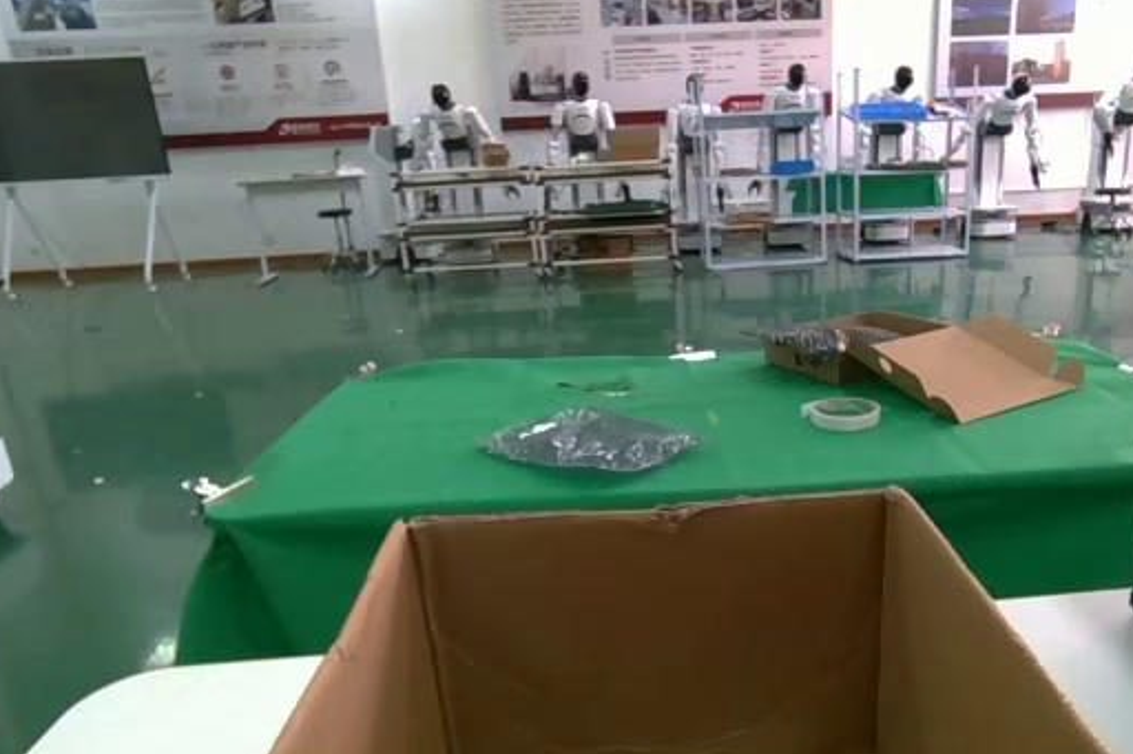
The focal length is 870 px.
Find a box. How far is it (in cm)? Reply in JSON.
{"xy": [733, 735], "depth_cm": 46.3}
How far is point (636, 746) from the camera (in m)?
0.462
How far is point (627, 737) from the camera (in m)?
0.461
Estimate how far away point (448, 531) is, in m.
0.418
